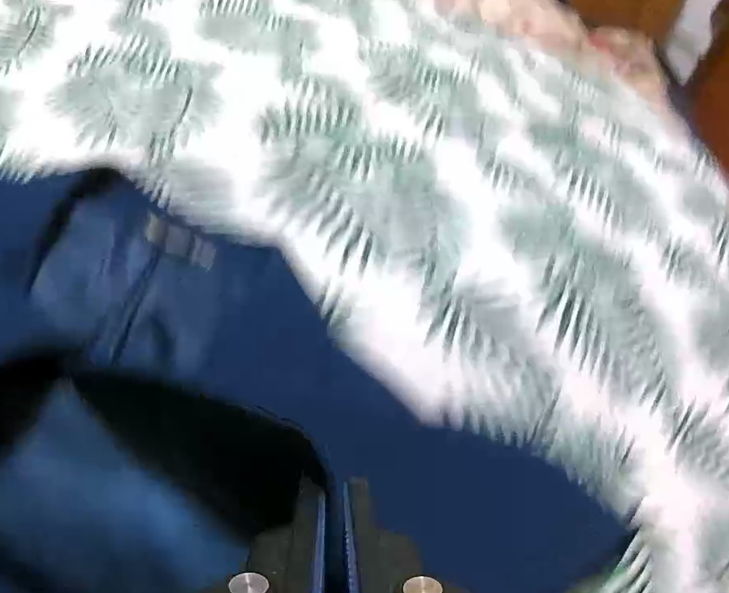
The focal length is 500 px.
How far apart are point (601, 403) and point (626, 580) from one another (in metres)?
0.118

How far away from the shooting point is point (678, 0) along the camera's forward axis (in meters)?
1.286

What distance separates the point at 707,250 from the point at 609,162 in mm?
153

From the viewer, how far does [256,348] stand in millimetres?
228

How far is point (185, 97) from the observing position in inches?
14.51

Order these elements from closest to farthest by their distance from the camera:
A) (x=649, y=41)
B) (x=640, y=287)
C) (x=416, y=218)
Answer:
(x=416, y=218) → (x=640, y=287) → (x=649, y=41)

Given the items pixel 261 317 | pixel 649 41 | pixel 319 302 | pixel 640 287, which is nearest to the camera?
pixel 261 317

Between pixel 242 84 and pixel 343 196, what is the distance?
162 millimetres

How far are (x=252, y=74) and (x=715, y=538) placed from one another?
53.0 cm

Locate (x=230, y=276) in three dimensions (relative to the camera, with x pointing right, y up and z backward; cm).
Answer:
(-7.0, 1.1, -25.6)

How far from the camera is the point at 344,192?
13.67 inches

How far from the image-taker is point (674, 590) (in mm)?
220

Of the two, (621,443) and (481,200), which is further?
(481,200)

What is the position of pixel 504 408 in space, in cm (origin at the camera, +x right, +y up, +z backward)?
(8.0, -6.1, -26.9)

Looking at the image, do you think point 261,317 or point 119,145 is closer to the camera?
point 261,317

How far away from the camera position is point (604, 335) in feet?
1.119

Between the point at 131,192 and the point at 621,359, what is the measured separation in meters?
0.350

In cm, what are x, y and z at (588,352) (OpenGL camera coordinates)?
(15.8, -3.6, -32.3)

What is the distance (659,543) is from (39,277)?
0.385m

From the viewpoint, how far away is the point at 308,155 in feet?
1.193

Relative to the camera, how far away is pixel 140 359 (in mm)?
208

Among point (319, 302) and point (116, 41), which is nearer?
point (319, 302)

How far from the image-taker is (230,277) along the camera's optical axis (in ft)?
0.839
